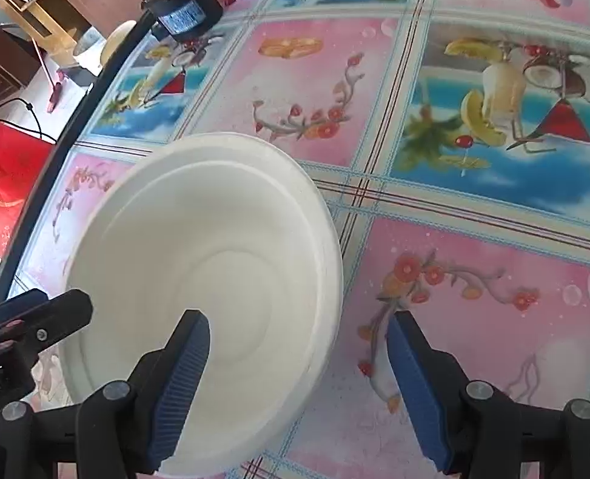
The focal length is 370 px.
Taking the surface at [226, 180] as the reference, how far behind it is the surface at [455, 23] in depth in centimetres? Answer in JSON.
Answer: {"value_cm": 2.9}
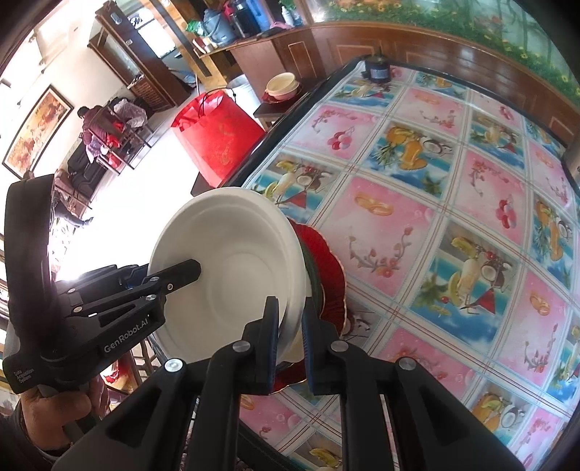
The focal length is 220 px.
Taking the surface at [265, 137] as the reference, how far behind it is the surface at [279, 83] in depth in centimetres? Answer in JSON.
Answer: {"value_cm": 44.2}
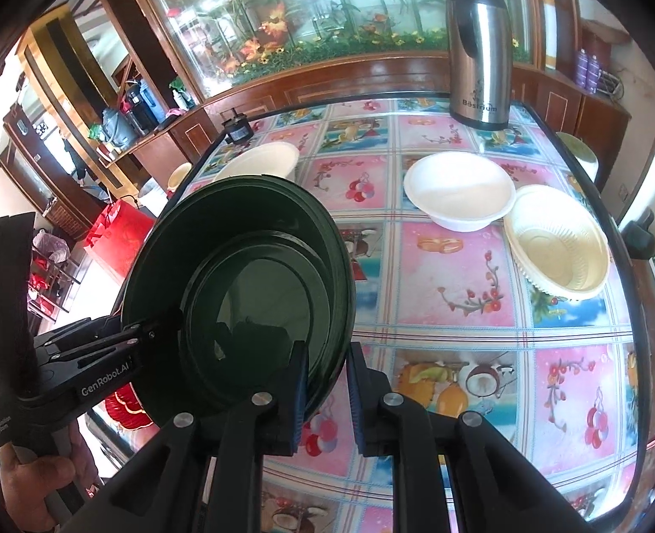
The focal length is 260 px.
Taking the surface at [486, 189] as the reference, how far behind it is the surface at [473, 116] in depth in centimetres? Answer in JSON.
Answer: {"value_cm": 9.0}
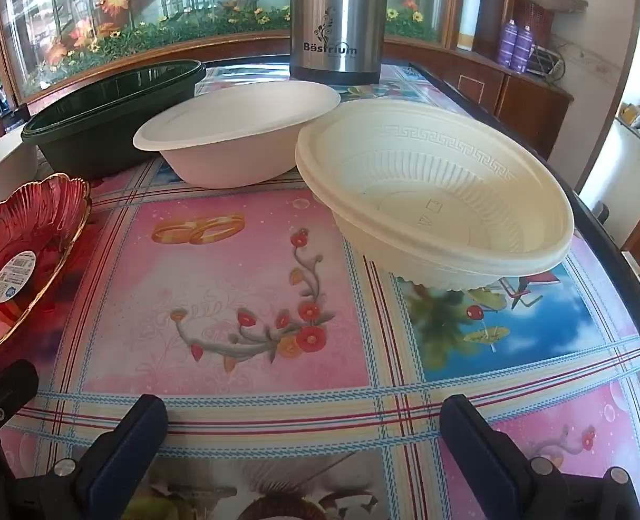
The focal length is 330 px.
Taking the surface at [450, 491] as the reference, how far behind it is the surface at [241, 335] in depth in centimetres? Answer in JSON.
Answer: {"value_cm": 4.2}
